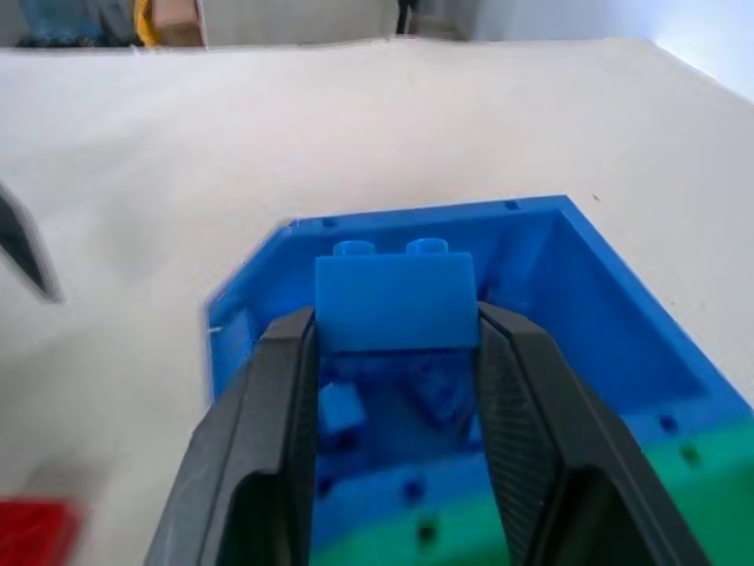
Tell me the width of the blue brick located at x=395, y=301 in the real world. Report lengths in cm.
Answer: 2.0 centimetres
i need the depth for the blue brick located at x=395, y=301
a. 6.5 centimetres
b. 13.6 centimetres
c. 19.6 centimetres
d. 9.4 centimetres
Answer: d
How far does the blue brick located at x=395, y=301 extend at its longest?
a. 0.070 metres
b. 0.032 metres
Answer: b
